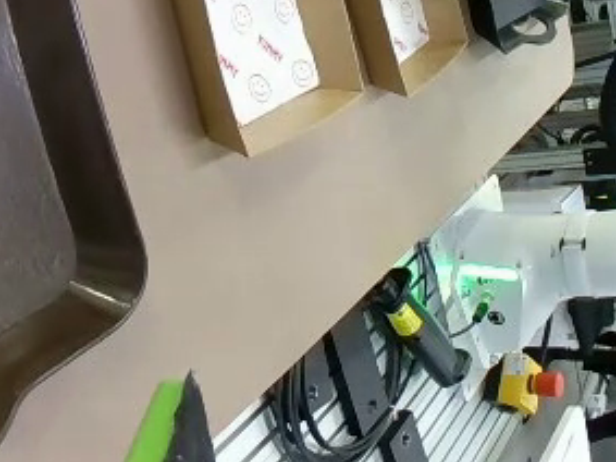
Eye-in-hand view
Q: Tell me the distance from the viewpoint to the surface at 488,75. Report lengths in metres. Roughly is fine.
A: 0.77 metres
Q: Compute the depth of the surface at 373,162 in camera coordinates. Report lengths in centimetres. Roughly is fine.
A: 58 centimetres
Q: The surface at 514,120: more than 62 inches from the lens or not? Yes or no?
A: No
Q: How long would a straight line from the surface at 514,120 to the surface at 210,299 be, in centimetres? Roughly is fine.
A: 50 centimetres
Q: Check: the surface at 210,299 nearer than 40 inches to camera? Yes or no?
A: Yes
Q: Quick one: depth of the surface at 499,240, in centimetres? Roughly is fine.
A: 100 centimetres
